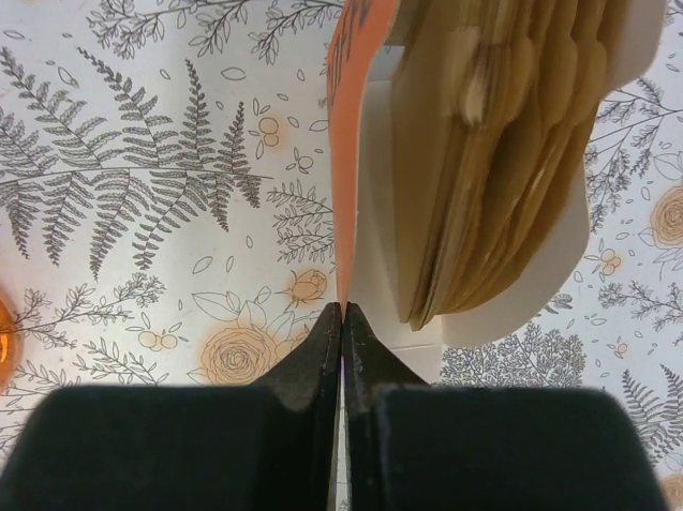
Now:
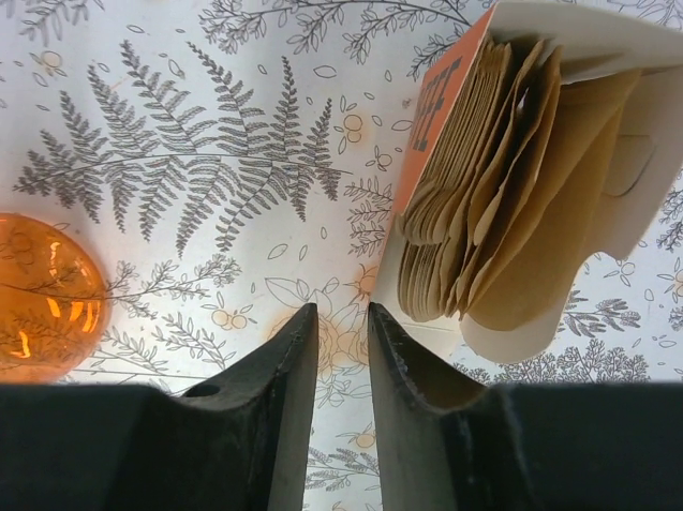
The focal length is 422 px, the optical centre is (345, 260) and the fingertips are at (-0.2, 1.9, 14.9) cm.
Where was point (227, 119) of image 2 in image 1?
[132, 129]
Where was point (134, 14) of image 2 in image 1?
[10, 18]
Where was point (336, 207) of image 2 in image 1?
[259, 214]
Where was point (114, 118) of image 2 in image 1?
[1, 134]
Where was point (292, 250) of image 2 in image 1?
[217, 262]
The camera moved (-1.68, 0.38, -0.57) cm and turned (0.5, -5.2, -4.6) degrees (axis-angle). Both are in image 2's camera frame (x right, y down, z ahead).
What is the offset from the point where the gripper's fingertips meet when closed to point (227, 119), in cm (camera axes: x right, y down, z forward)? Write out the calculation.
Match in image 1: (132, 129)
Lens distortion: small
Without the rotation = (132, 129) rotated by (-0.5, 5.2, 4.6) degrees = (189, 124)
Disparity in x = 189 - 227 = -38 px
Pixels from centre = 189 - 345 = -156 px
Depth = (focal length * move right - pixels from centre * move ahead) / disparity = (422 * (-1.68) - (-156) * (-0.57)) / (-38) = (-708.96 - 88.92) / (-38) = -797.88 / (-38) = 21.0 cm
Right of the camera = (x - centre x) * depth / focal length = (227 - 345) * 21.0 / 422 = -5.9 cm
Down from the camera = (y - centre y) * depth / focal length = (119 - 260) * 21.0 / 422 = -7.0 cm
Offset = (right, down, depth) - fingertips = (-5.9, -7.0, 21.0) - (-0.2, 1.9, 14.9) = (-5.7, -8.9, 6.1) cm
Is that point where the fingertips would close? no
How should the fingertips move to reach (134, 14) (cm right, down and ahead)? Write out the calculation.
Match in image 1: (10, 18)
Lens distortion: small
Without the rotation = (10, 18) rotated by (-0.5, 5.2, 4.6) degrees = (88, 15)
Disparity in x = 88 - 134 = -46 px
Pixels from centre = 88 - 345 = -257 px
Depth = (focal length * move right - pixels from centre * move ahead) / disparity = (422 * (-1.68) - (-257) * (-0.57)) / (-46) = (-708.96 - 146.49) / (-46) = -855.45 / (-46) = 18.6 cm
Right of the camera ~ -9.4 cm
Down from the camera ~ -11.0 cm
Offset = (right, down, depth) - fingertips = (-9.4, -11.0, 18.6) - (-0.2, 1.9, 14.9) = (-9.2, -12.9, 3.7) cm
Is that point where the fingertips would close? no
